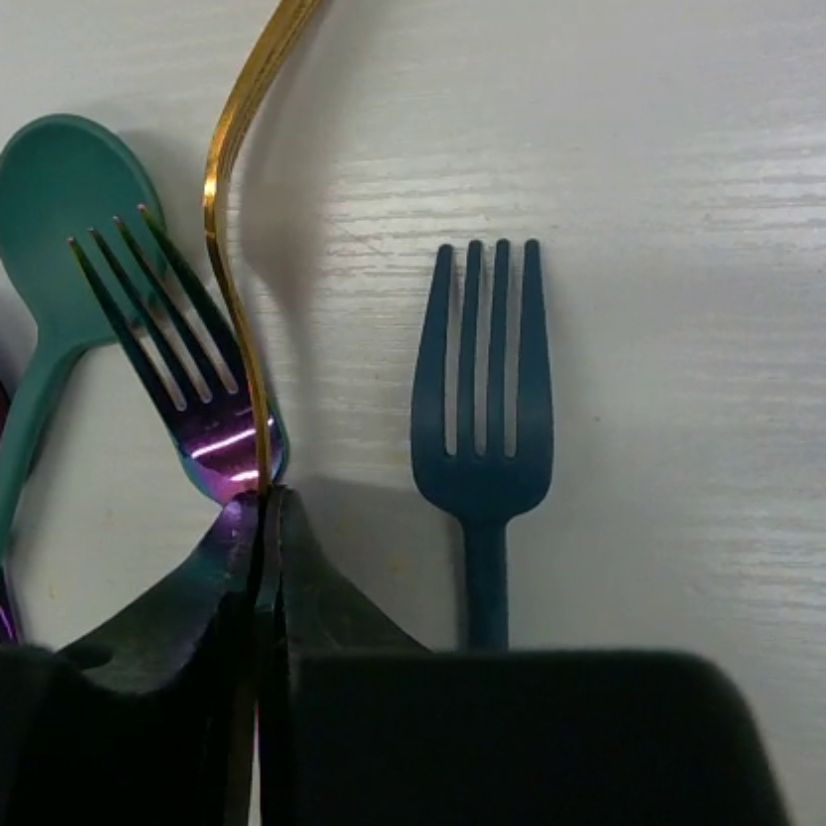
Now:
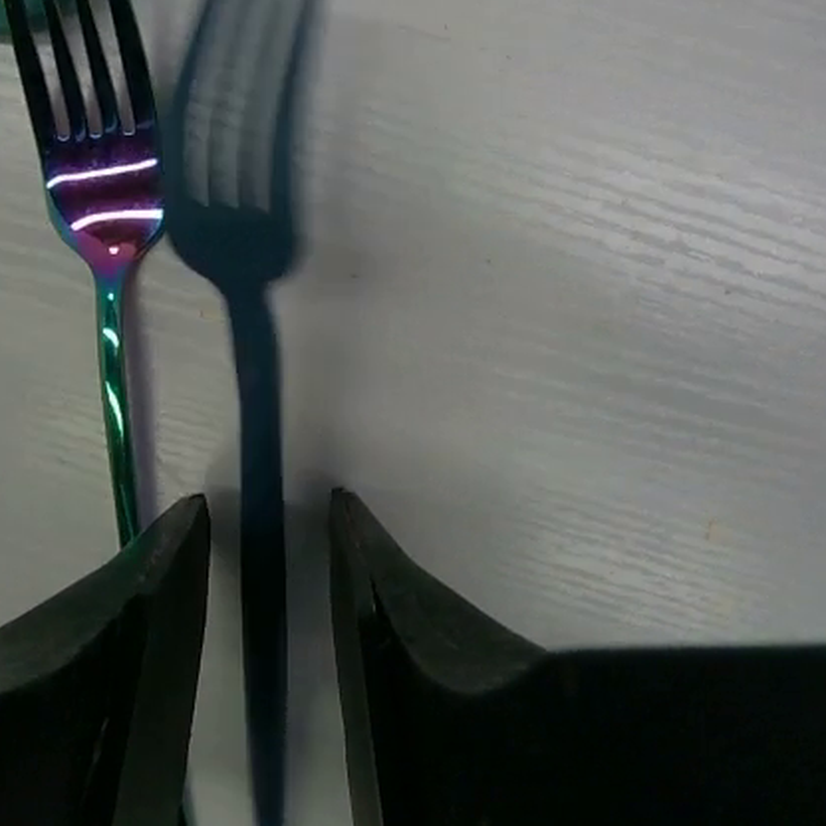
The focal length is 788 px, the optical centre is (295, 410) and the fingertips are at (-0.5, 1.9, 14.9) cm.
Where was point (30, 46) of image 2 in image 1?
[135, 344]
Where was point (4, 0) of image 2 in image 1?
[108, 317]
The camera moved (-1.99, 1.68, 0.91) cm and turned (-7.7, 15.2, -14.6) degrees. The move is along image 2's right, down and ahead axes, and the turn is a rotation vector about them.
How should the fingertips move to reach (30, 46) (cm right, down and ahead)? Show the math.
Same point in image 1: (135, 344)
Lens distortion: small
With the camera's turn undone = (135, 344) rotated by (7.7, -15.2, 14.6) degrees = (-66, 153)
Parallax in y = 153 - 46 = 107 px
Pixels from centre = 153 - 410 = -257 px
Depth = (focal length * move down - pixels from centre * move ahead) / parallax = (788 * 1.68 - (-257) * 0.91) / 107 = (1323.84 - (-233.87)) / 107 = 1557.71 / 107 = 14.6 cm
Right of the camera = (x - centre x) * depth / focal length = (30 - 295) * 14.6 / 788 = -4.9 cm
Down from the camera = (y - centre y) * depth / focal length = (46 - 410) * 14.6 / 788 = -6.7 cm
From the fingertips = (right, down, depth) - fingertips = (-4.9, -6.7, 14.6) - (-0.5, 1.9, 14.9) = (-4.4, -8.6, -0.3) cm
Between the fingers? no
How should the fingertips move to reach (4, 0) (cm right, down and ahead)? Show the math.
Same point in image 1: (108, 317)
Lens distortion: small
With the camera's turn undone = (108, 317) rotated by (7.7, -15.2, 14.6) degrees = (-92, 112)
Parallax in y = 112 - 0 = 112 px
Pixels from centre = 112 - 410 = -298 px
Depth = (focal length * move down - pixels from centre * move ahead) / parallax = (788 * 1.68 - (-298) * 0.91) / 112 = (1323.84 - (-271.18)) / 112 = 1595.02 / 112 = 14.2 cm
Right of the camera = (x - centre x) * depth / focal length = (4 - 295) * 14.2 / 788 = -5.2 cm
Down from the camera = (y - centre y) * depth / focal length = (0 - 410) * 14.2 / 788 = -7.4 cm
From the fingertips = (right, down, depth) - fingertips = (-5.2, -7.4, 14.2) - (-0.5, 1.9, 14.9) = (-4.7, -9.3, -0.7) cm
Between the fingers? no
